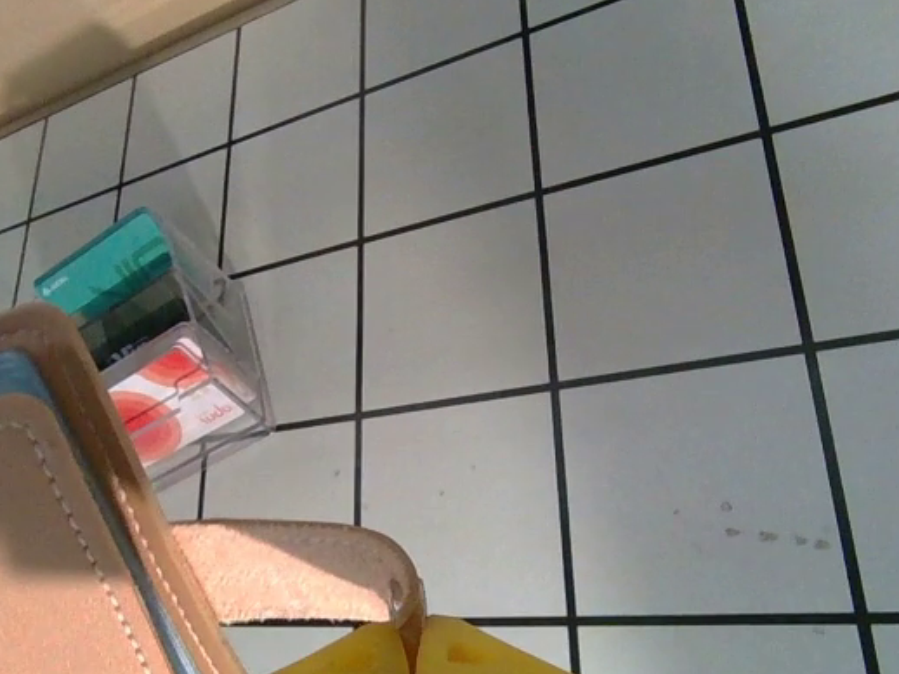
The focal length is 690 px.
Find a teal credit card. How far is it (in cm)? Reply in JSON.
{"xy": [127, 256], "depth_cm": 36.0}
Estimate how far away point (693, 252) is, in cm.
29.3
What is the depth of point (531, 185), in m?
0.34
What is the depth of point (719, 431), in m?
0.27
